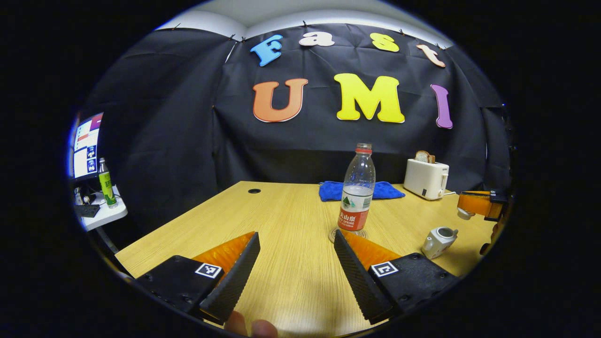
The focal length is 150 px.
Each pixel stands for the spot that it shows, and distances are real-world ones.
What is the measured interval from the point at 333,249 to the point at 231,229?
23.1 centimetres

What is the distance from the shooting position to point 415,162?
0.508m

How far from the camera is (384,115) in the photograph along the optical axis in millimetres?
591

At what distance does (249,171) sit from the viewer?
0.757 metres

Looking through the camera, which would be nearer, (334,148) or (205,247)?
(205,247)

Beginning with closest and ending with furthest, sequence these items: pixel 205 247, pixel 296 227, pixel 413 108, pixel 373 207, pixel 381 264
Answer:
pixel 381 264 → pixel 205 247 → pixel 296 227 → pixel 373 207 → pixel 413 108

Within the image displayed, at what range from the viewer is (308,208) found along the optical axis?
44.5cm

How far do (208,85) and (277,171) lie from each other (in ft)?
2.360

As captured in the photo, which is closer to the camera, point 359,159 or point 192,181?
point 359,159

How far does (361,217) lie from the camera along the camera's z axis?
256 mm

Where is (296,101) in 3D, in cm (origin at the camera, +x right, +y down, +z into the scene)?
(-1.4, -38.6, 64.9)

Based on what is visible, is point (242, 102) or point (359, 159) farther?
point (242, 102)

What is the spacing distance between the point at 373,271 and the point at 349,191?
0.200 meters

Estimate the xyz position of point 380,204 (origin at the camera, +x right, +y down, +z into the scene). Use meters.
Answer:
(0.270, 0.124, 0.440)

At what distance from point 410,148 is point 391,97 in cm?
31.0

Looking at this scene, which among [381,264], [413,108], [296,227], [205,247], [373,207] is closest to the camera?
[381,264]

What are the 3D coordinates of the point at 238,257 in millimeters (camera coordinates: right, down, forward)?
(-47, 74, 91)

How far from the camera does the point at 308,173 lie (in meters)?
0.698

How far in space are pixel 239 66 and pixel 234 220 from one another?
3.189 feet

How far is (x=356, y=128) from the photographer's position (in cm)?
62.3

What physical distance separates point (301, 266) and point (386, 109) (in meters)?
0.769

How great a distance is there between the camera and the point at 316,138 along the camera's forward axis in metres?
0.656

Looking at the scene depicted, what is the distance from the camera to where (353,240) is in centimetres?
11.9
